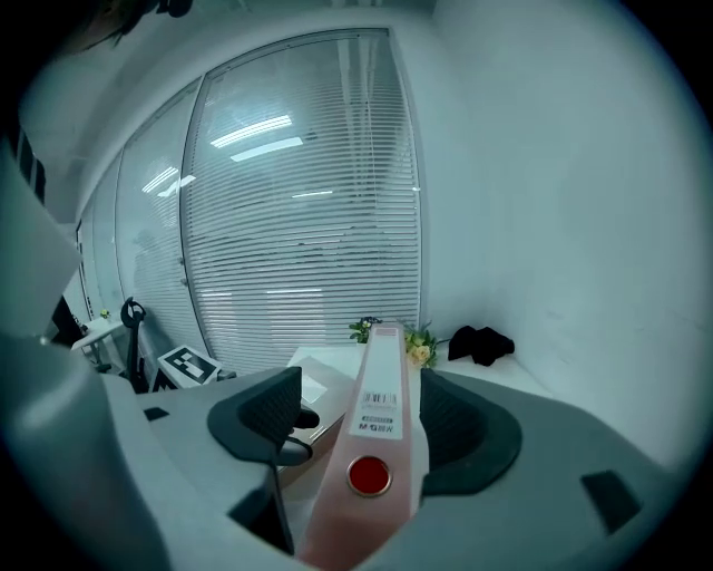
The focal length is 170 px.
Tell me which of point (292, 340) and point (337, 356) is more distant from the lens. Tell me briefly.
=> That's point (292, 340).
Tell me the distance from the viewpoint to point (210, 356). Measure in m. Tell me briefly.
=> Roughly 0.706 m from the viewpoint.
Point (481, 203): less than 0.2 m from camera? Reply YES or NO.
=> NO
Distance from camera to point (306, 277): does it exceed 0.3 m? Reply YES or NO.
=> YES
Judging from the image, how far is point (210, 356) from point (306, 277)? Measure in m. Tell me briefly.
=> Roughly 0.735 m in a straight line.
I'd like to know the distance between point (402, 312) and point (337, 356). Measure in m. Tell me briefly.
=> Around 0.305 m, point to point.
what depth is point (203, 326) at
Measure in m. Tell me briefly.
=> Maybe 0.692 m.
